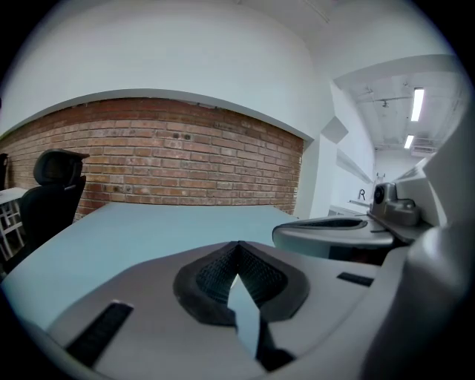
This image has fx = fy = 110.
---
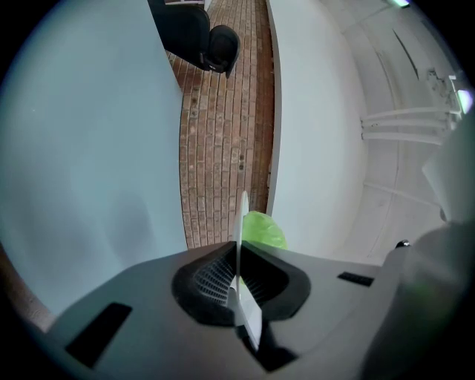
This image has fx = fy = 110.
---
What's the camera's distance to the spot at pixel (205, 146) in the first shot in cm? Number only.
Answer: 66.5
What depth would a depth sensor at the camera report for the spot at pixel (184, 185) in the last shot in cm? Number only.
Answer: 72.0
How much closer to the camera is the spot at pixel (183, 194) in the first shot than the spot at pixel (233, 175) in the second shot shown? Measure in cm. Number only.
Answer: 12.5
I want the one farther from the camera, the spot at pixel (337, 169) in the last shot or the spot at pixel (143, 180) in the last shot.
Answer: spot at pixel (337, 169) in the last shot
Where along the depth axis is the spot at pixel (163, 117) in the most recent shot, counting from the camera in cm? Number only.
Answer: 39.1
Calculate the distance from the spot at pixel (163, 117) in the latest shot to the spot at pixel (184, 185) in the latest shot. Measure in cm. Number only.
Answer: 44.4
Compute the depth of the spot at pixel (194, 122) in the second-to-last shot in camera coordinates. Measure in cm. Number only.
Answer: 61.1
